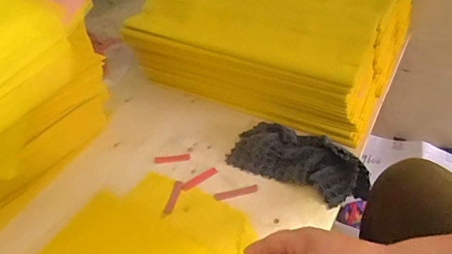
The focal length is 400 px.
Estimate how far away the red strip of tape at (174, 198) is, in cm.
48.4
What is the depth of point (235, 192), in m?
0.499
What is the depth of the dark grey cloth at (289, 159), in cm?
53.1
